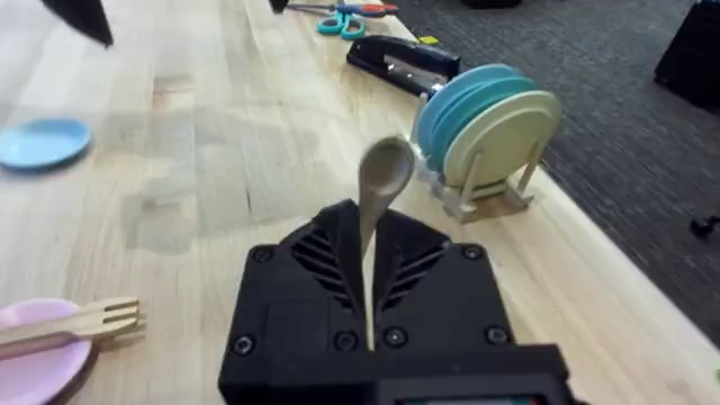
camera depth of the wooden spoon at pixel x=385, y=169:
200 millimetres.
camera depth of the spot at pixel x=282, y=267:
139 millimetres.
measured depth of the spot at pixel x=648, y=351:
296 millimetres.
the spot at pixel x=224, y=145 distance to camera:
437 millimetres.
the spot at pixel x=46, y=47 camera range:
569 millimetres.
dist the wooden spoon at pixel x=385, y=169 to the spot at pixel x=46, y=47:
614 millimetres.
